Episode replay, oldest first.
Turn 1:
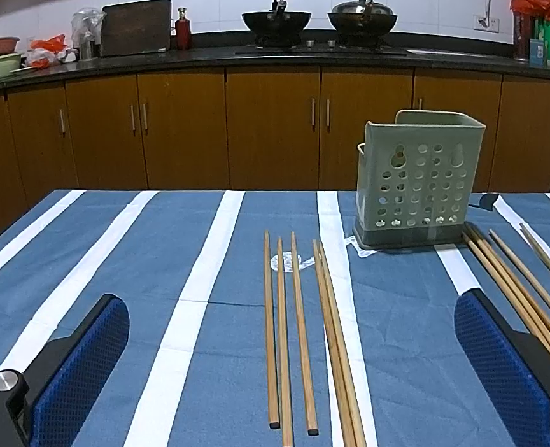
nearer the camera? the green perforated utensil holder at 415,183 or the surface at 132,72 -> green perforated utensil holder at 415,183
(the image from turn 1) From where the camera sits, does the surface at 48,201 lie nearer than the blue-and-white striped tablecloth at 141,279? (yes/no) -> no
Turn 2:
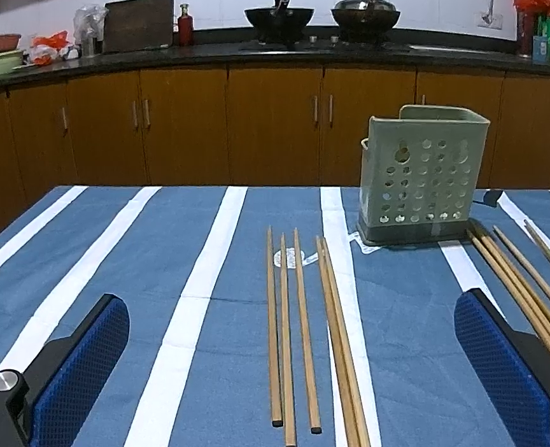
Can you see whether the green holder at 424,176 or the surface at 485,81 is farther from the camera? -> surface at 485,81
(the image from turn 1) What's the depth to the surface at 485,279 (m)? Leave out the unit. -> 0.367
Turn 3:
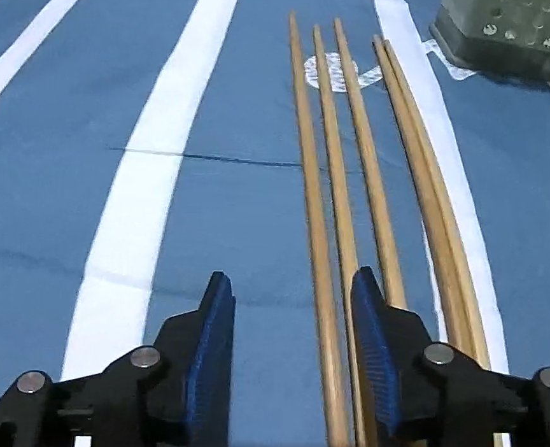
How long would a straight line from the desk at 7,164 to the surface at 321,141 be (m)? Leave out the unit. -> 0.159
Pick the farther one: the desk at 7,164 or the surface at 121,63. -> surface at 121,63
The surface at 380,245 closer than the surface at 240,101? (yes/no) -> yes
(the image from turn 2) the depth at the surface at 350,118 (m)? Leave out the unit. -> 1.540
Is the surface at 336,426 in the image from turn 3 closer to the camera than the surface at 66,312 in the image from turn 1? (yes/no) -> yes
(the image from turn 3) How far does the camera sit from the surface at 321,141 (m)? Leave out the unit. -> 0.181
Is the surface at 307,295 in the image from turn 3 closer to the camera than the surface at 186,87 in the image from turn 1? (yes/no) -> yes
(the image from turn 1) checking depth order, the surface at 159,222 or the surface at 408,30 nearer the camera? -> surface at 159,222
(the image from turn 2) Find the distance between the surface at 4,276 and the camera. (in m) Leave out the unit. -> 0.364
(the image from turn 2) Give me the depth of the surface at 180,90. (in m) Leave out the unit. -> 1.521
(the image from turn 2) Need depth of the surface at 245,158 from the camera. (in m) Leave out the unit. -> 1.650
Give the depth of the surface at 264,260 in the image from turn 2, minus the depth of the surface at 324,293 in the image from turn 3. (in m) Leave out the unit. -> 0.274
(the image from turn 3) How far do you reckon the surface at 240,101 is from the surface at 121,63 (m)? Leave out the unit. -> 0.082
